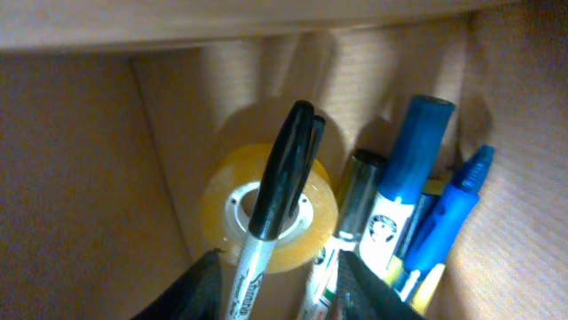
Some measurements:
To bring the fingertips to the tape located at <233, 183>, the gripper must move 19 mm to the left, 14 mm up and 29 mm forward.
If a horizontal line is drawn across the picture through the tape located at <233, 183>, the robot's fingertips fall below it.
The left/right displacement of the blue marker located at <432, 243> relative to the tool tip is 60 mm to the right.
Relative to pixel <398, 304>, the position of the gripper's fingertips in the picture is higher.
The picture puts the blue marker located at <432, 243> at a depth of 113 mm.
